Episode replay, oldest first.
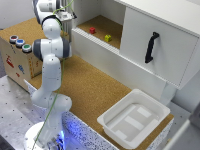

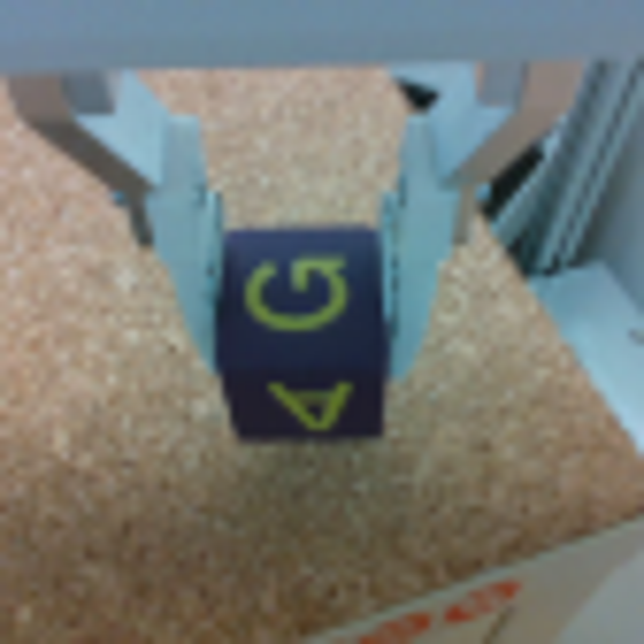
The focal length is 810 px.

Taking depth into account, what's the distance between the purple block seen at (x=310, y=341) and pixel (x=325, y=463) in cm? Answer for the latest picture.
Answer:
6.8 centimeters
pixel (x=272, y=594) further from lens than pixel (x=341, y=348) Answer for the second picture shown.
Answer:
yes
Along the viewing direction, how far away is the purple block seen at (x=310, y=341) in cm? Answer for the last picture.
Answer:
17.6 centimeters
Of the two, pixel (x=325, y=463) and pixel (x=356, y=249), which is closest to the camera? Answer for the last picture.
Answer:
pixel (x=356, y=249)
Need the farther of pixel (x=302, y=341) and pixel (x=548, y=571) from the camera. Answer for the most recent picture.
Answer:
pixel (x=548, y=571)
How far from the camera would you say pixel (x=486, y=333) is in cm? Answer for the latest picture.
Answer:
26.6 centimeters
